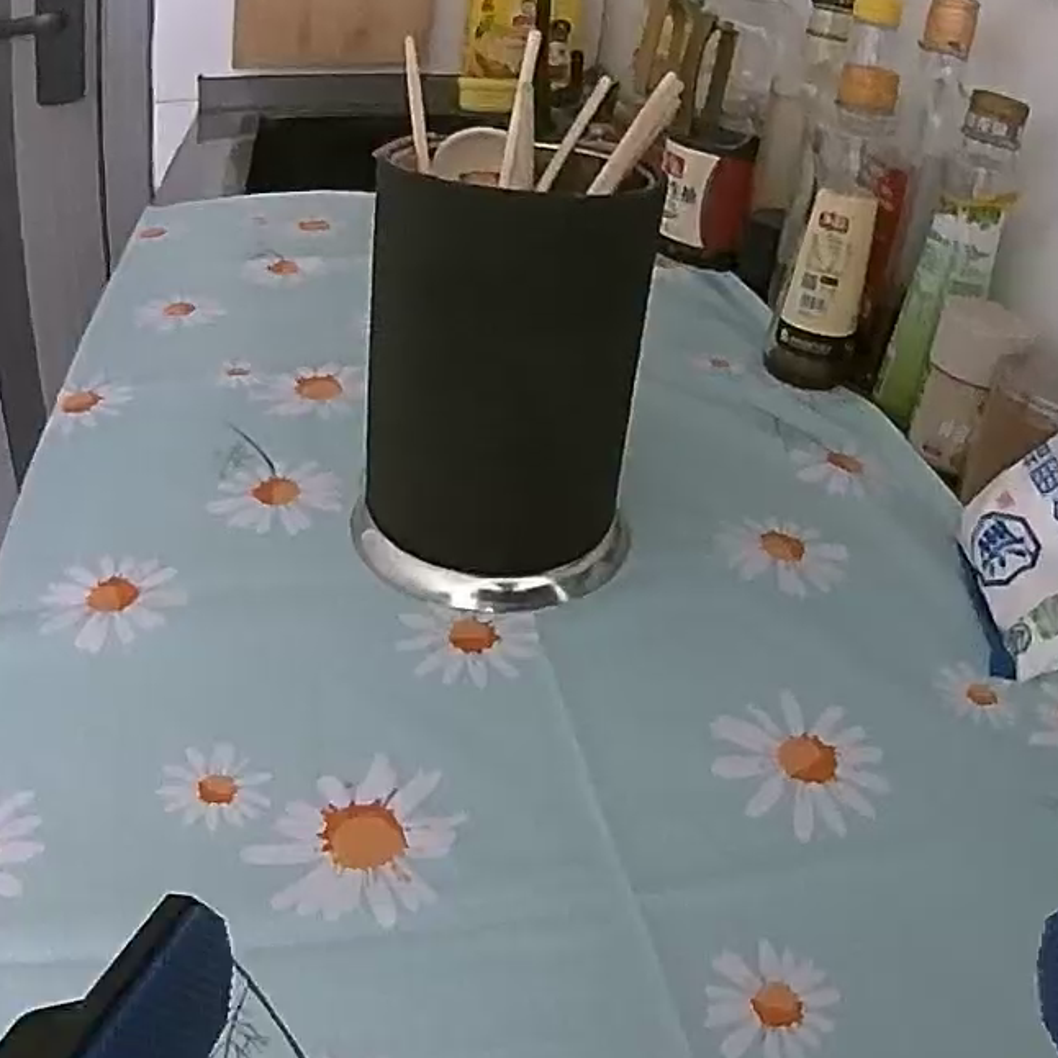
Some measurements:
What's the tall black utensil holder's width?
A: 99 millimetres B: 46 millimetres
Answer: A
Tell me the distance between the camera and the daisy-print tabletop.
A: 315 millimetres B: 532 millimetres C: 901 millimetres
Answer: A
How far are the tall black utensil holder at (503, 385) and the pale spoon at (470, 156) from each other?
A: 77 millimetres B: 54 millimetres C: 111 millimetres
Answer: C
